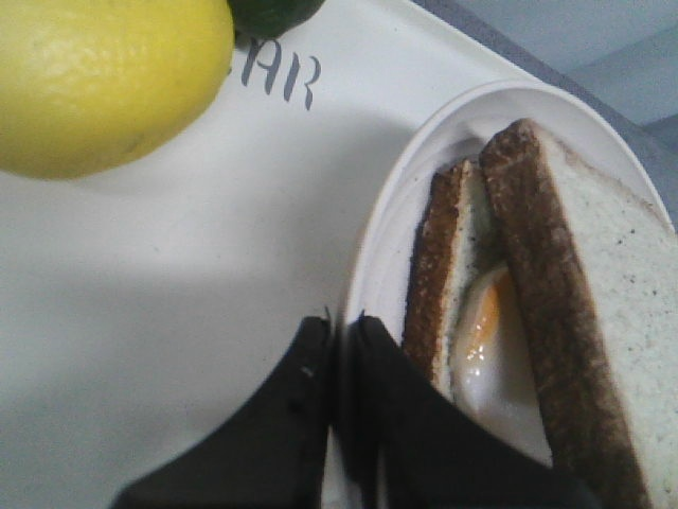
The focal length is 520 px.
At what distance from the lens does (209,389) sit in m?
0.183

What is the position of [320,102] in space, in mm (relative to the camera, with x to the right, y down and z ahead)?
(-10, -63, 254)

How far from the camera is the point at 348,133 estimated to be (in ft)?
0.860

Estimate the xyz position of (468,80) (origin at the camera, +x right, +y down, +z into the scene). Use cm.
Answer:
(8.5, -10.0, 34.6)

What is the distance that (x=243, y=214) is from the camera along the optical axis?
0.692ft

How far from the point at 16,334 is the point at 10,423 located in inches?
0.95

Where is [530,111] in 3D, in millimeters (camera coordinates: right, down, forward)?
(71, -44, 194)

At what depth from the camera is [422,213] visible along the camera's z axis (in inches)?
7.20

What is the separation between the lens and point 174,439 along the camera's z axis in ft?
0.563

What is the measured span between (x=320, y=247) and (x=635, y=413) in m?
0.134

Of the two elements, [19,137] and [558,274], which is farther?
[558,274]

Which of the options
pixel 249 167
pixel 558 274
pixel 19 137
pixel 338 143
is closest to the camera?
pixel 19 137

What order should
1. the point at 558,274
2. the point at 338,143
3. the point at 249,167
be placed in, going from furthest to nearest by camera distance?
the point at 338,143 > the point at 249,167 > the point at 558,274

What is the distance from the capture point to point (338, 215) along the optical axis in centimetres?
24.5

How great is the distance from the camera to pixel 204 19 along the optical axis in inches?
5.92

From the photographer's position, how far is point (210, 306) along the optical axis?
191 millimetres

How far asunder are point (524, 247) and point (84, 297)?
0.140 m

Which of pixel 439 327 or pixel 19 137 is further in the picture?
pixel 439 327

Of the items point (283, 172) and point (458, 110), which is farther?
point (283, 172)

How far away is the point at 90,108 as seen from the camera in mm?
133

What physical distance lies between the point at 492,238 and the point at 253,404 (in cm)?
11.9

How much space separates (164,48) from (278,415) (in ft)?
0.345

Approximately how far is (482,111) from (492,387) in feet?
0.304
